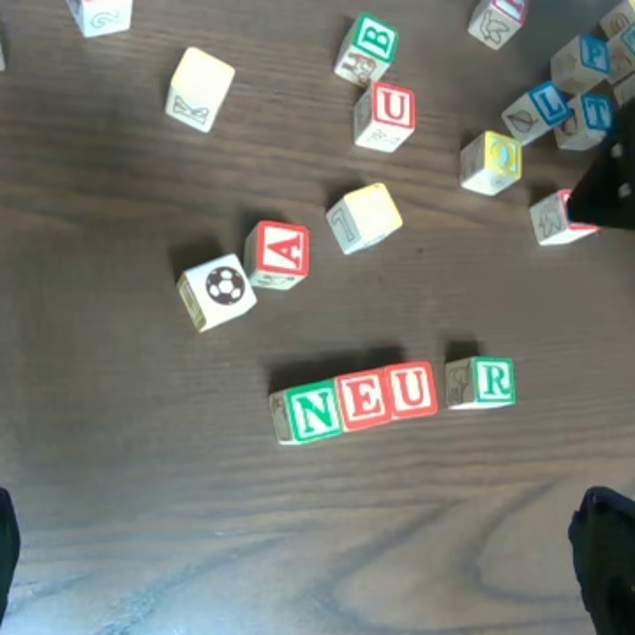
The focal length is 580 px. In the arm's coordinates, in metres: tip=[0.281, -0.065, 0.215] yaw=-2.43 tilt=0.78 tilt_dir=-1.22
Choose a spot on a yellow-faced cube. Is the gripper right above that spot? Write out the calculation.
Yellow-faced cube: at (491, 156)
Spot straight below the gripper: (144, 486)
Gap right in the picture ≈ 0.207 m
Gap up in the picture ≈ 0.215 m
Picture right, in the arm's axes = (cos(yaw), sin(yaw)) = (cos(-2.43), sin(-2.43)) = (-0.757, -0.653)
Picture up, in the arm's axes = (-sin(yaw), cos(yaw)) = (0.653, -0.757)
Move = gap right * picture right + gap up * picture up = 0.207 * (-0.757, -0.653) + 0.215 * (0.653, -0.757) = (-0.016, -0.298) m
New position = tip + move = (0.281, -0.065) + (-0.016, -0.298) = (0.265, -0.363) m
Length of the move = sqrt((-0.016)^2 + (-0.298)^2) = 0.298 m
Lined up (within 0.02 m)? 0.298 >= 0.02, so no
